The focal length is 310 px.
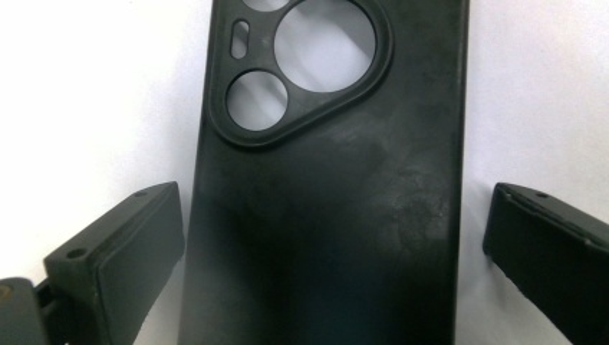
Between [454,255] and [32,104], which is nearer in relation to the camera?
[454,255]

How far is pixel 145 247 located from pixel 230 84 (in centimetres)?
5.2

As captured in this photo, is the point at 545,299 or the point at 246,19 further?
the point at 246,19

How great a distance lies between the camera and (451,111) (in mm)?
89

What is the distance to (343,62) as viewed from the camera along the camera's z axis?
103 millimetres

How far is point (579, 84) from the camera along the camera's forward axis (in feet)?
0.321

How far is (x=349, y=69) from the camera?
10.2cm

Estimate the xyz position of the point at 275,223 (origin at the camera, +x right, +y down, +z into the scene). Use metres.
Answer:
(-0.008, 0.014, 0.084)

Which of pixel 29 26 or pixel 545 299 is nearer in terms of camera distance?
pixel 545 299

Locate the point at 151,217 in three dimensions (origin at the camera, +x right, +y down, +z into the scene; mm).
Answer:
(-35, 10, 71)

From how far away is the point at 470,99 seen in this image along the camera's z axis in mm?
100

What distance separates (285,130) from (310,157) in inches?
0.43

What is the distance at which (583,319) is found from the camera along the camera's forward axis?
0.197 feet

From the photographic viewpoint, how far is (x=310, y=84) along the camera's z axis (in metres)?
0.103

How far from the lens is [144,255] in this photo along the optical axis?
2.68 inches

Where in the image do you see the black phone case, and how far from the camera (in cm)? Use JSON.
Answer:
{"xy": [331, 194], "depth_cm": 9.0}

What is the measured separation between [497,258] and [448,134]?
35 millimetres

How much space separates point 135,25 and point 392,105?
91 millimetres
